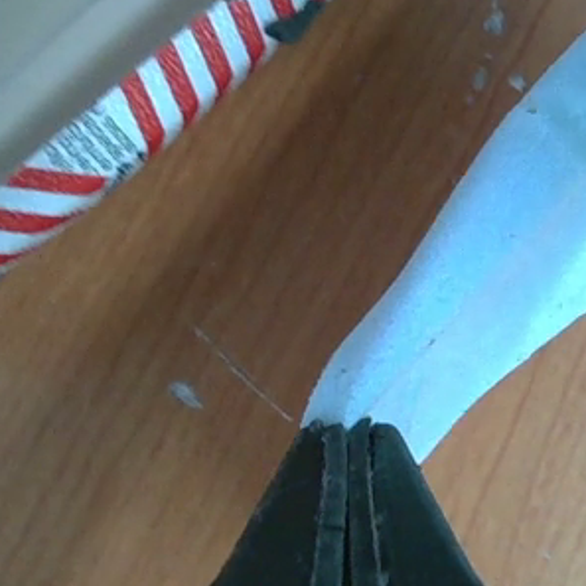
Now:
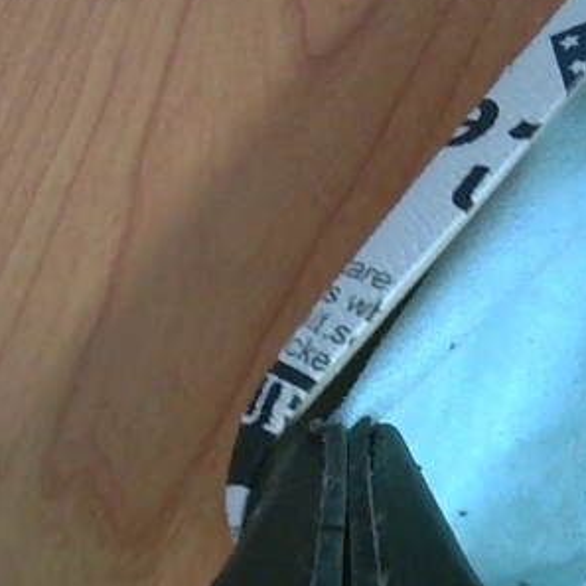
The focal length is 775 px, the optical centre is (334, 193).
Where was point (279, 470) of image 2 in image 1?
on the gripper
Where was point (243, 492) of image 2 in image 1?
on the gripper
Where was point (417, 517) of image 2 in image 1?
on the gripper
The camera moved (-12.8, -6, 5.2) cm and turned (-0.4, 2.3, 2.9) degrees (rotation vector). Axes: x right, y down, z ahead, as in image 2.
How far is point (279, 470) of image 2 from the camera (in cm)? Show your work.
Match in image 1: it moves with the camera, so can't triangulate
Depth ≈ 7.9 cm
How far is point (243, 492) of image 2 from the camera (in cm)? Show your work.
Match in image 1: it moves with the camera, so can't triangulate
Depth ≈ 8.7 cm
